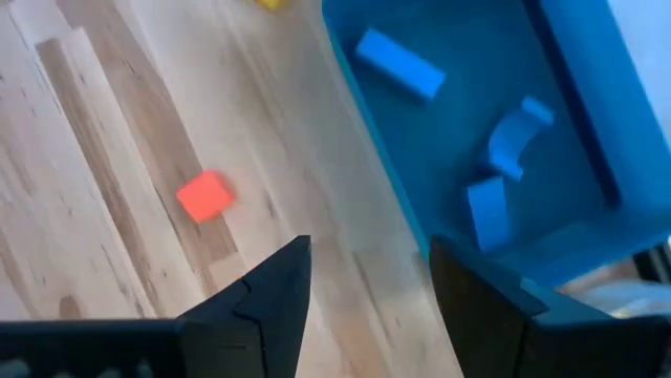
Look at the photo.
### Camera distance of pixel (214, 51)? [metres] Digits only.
0.294

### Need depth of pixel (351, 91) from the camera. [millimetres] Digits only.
299

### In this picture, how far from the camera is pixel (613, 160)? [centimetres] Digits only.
28.1

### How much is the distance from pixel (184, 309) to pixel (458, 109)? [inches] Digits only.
11.7

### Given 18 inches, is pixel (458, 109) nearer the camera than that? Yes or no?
Yes.

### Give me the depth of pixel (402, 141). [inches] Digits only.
11.8

